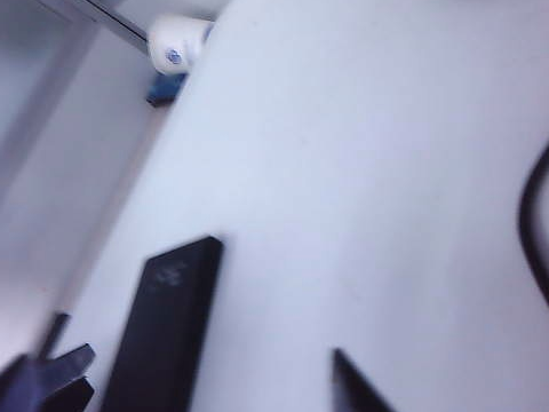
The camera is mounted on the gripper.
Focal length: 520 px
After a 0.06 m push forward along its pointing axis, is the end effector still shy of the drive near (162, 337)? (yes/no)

yes

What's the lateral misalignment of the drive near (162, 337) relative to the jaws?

left: 3.7 cm

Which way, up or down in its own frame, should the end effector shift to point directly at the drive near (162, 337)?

down

